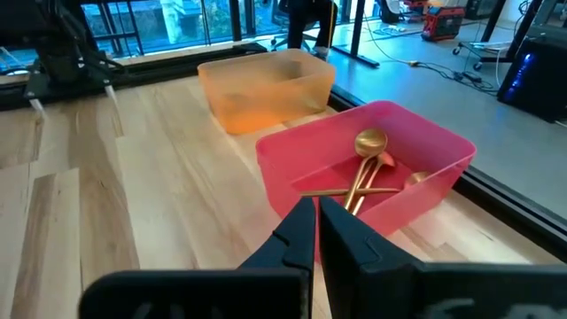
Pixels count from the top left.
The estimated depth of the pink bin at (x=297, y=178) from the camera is 33.6 cm.
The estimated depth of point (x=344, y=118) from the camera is 33.6 cm.
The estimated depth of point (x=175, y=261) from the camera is 25.0 cm.
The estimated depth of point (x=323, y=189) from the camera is 32.2 cm.
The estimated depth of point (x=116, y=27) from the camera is 295.7 cm.
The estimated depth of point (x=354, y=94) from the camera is 251.5 cm.
